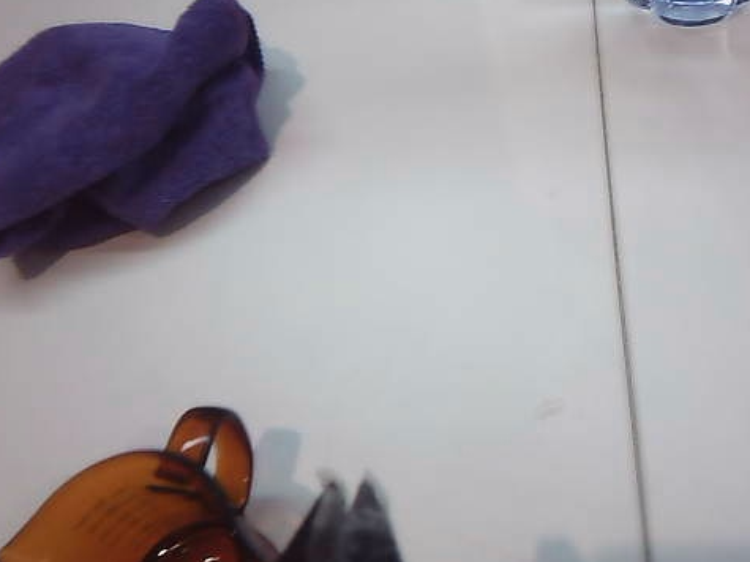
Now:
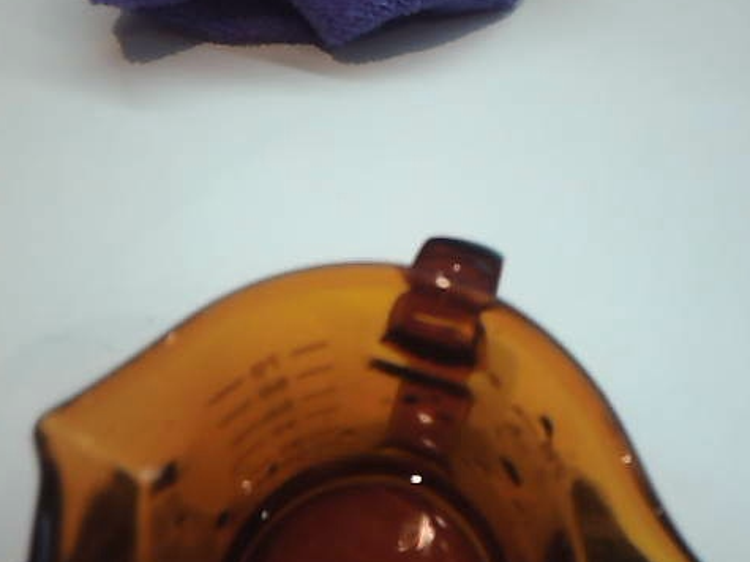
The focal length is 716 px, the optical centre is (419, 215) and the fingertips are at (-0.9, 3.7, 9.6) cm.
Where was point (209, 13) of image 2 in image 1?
[65, 233]
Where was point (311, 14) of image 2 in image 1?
[126, 218]
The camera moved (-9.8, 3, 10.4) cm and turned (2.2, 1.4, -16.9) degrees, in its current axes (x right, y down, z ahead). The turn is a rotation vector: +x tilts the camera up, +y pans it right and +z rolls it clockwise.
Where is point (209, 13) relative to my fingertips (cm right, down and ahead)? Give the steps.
Match in image 1: (65, 233)
Lens distortion: small
With the camera's turn undone = (65, 233) rotated by (-2.2, -1.4, 16.9) degrees = (50, 153)
Disparity in x = 50 - 209 = -159 px
Pixels from centre = 50 - 419 = -369 px
Depth = (focal length * move right - pixels from centre * move ahead) / disparity = (716 * (-9.8) - (-369) * 10.4) / (-159) = (-7016.8 - (-3837.6)) / (-159) = -3179.2 / (-159) = 20.0 cm
Right of the camera = (x - centre x) * depth / focal length = (209 - 419) * 20.0 / 716 = -5.9 cm
Down from the camera = (y - centre y) * depth / focal length = (13 - 215) * 20.0 / 716 = -5.6 cm
From the fingertips = (right, down, depth) - fingertips = (-5.9, -5.6, 20.0) - (-0.9, 3.7, 9.6) = (-5.0, -9.3, 10.4) cm
Between the fingers? no
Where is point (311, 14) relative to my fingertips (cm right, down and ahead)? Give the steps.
Match in image 1: (126, 218)
Lens distortion: small
With the camera's turn undone = (126, 218) rotated by (-2.2, -1.4, 16.9) degrees = (114, 157)
Disparity in x = 114 - 311 = -197 px
Pixels from centre = 114 - 419 = -305 px
Depth = (focal length * move right - pixels from centre * move ahead) / disparity = (716 * (-9.8) - (-305) * 10.4) / (-197) = (-7016.8 - (-3172)) / (-197) = -3844.8 / (-197) = 19.5 cm
Right of the camera = (x - centre x) * depth / focal length = (311 - 419) * 19.5 / 716 = -2.9 cm
Down from the camera = (y - centre y) * depth / focal length = (14 - 215) * 19.5 / 716 = -5.5 cm
From the fingertips = (right, down, depth) - fingertips = (-2.9, -5.5, 19.5) - (-0.9, 3.7, 9.6) = (-2.0, -9.2, 9.9) cm
Between the fingers? no
